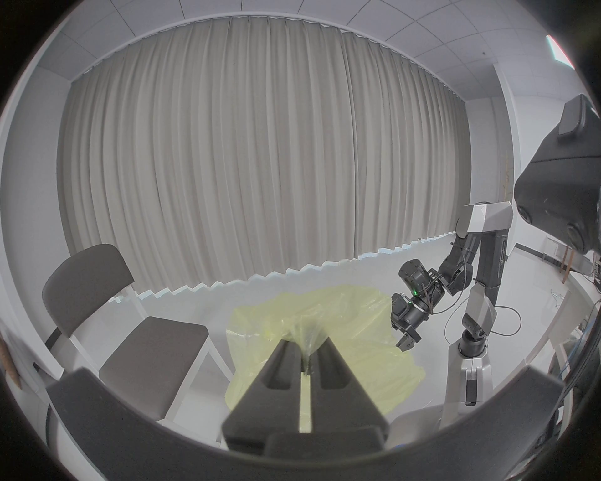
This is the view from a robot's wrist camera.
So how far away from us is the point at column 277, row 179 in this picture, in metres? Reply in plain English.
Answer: Close to 1.38 m.
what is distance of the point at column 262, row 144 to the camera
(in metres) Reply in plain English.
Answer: Around 1.25 m.
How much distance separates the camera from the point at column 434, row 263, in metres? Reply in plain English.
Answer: About 1.61 m.
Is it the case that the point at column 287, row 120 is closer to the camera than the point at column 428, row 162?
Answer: yes
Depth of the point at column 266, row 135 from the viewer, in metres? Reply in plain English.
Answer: The point at column 266, row 135 sits about 1.22 m away.
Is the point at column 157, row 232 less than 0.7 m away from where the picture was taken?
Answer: no
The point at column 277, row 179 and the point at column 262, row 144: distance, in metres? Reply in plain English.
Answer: Close to 0.34 m.
